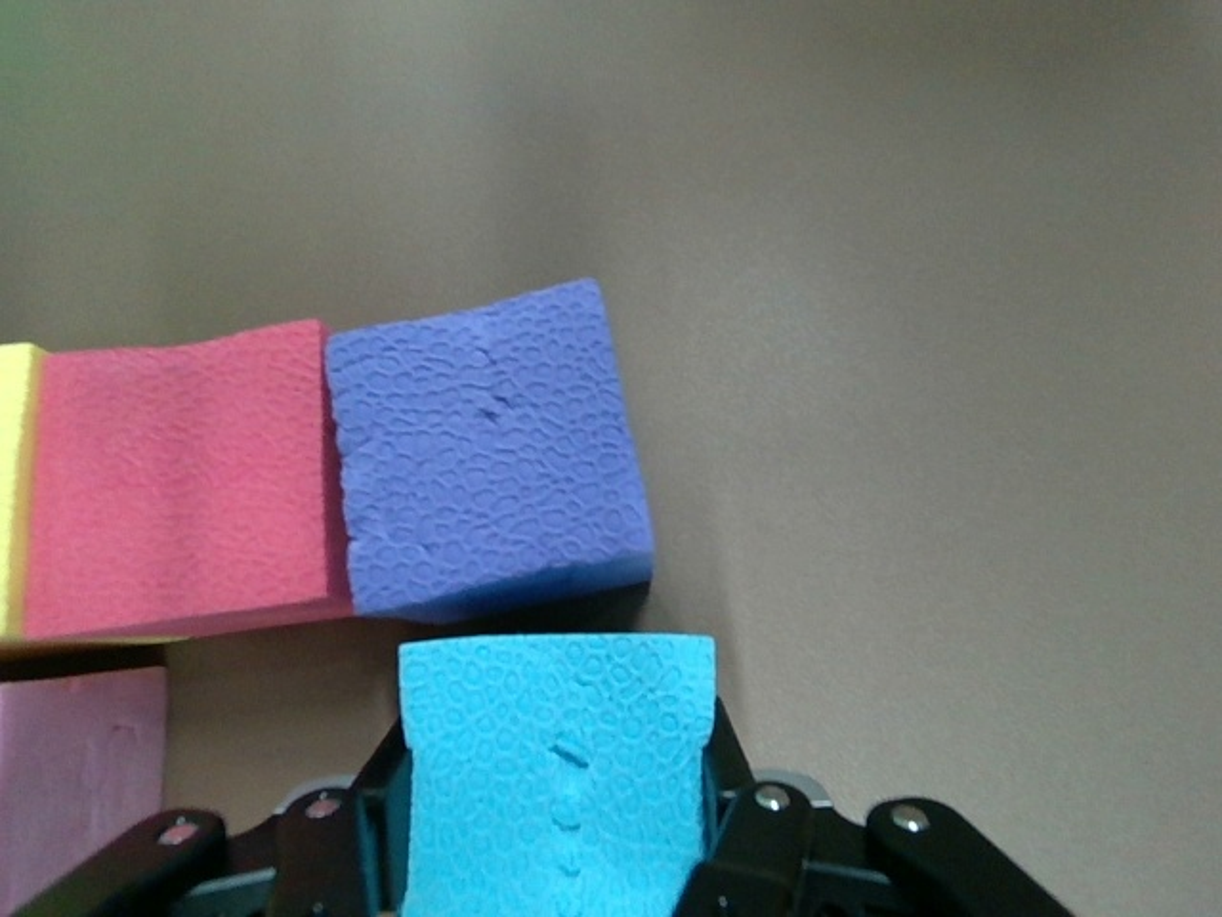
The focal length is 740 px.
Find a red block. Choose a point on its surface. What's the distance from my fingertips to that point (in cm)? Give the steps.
Where the fingertips would meet: at (567, 730), depth ≈ 16.4 cm
Red block: at (188, 520), depth ≈ 14.3 cm
Ahead = object depth − fingertip depth = 14.3 − 16.4 = -2.1 cm
Right of the fingertips ≈ -7.2 cm
Down from the fingertips ≈ -4.8 cm
Straight-line distance = √(ahead² + right² + down²) = √((-2.1)² + (-7.2)² + (-4.8)²) = 8.9 cm
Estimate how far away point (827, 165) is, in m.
0.223
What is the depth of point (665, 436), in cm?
20.5
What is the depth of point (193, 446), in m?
0.146
